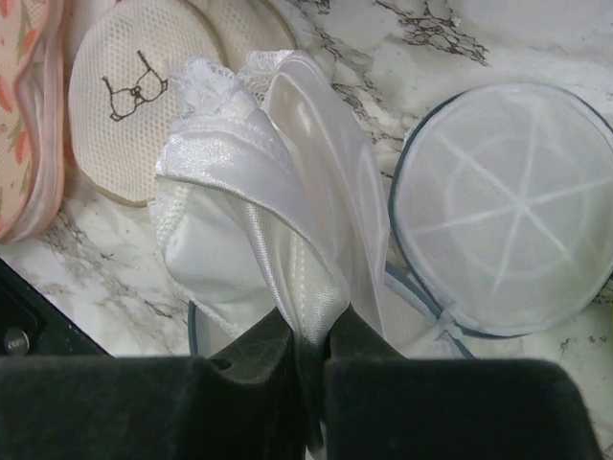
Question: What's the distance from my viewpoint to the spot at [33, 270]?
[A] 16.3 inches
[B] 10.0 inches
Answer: [A]

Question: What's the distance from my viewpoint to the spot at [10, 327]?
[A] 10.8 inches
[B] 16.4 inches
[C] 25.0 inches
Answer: [B]

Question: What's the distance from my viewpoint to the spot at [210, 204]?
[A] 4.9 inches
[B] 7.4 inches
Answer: [A]

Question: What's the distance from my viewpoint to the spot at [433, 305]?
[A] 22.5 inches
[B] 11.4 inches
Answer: [B]

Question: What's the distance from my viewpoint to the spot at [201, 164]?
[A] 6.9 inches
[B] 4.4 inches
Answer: [B]

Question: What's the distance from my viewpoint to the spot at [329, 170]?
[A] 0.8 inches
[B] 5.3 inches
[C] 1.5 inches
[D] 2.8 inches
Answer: [B]

